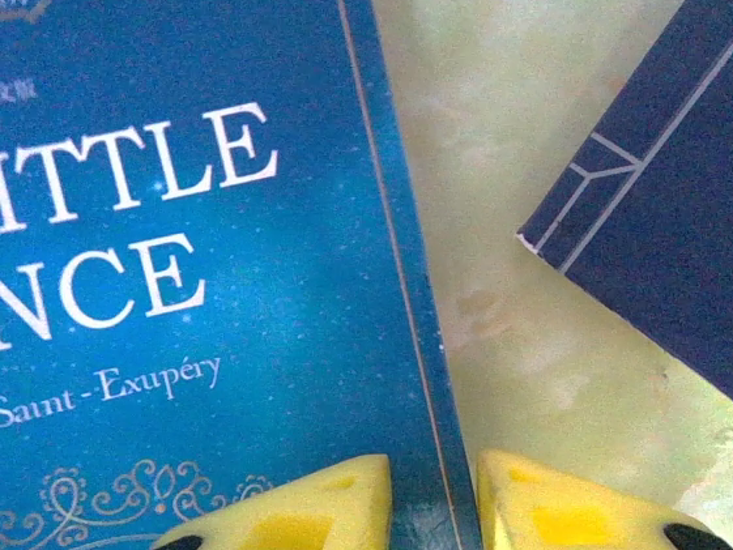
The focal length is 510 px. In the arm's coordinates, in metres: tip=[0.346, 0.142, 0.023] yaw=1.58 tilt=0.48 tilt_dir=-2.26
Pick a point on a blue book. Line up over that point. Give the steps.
Blue book: at (218, 328)
Where the gripper would land: (431, 475)
Error right in the picture ≈ -0.031 m
Error up in the picture ≈ 0.029 m
Picture right, in the arm's axes = (cos(yaw), sin(yaw)) = (cos(1.58), sin(1.58)) = (-0.009, 1.000)
Picture up, in the arm's axes = (-sin(yaw), cos(yaw)) = (-1.000, -0.009)
Move = error right × picture right + error up × picture up = -0.031 × (-0.009, 1.000) + 0.029 × (-1.000, -0.009) = (-0.029, -0.031) m
Target = tip + move = (0.346, 0.142) + (-0.029, -0.031) = (0.317, 0.111) m
Length of the move = √((-0.029)² + (-0.031)²) = 0.042 m
Lined up already (within 0.02 m)? 0.042 ≥ 0.02, so no
